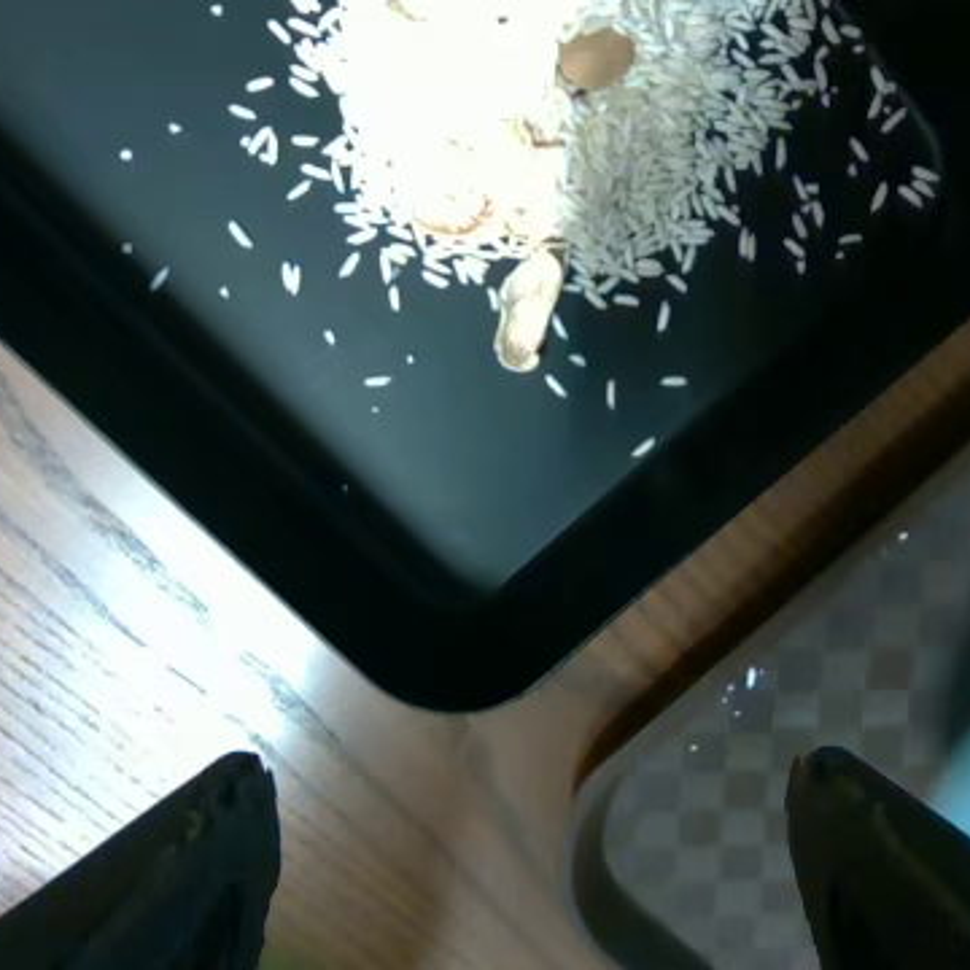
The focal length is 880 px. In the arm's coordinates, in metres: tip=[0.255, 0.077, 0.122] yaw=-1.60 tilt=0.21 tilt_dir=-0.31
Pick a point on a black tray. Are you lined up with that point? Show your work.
Black tray: pixel (451, 521)
Where the gripper would land: (492, 490)
Error right in the image ≈ -0.011 m
Error up in the image ≈ -0.008 m
Image right, in the arm's axes = (cos(yaw), sin(yaw)) = (cos(-1.60), sin(-1.60)) = (-0.029, -1.000)
Image up, in the arm's axes = (-sin(yaw), cos(yaw)) = (1.000, -0.029)
Move = error right · image right + error up · image up = -0.011 · (-0.029, -1.000) + (-0.008) · (1.000, -0.029) = (-0.008, 0.011) m
New position = tip + move = (0.255, 0.077) + (-0.008, 0.011) = (0.247, 0.088) m
Distance to move = √((-0.008)² + 0.011²) = 0.014 m
Lined up (within 0.02 m)? 0.014 < 0.02, so yes
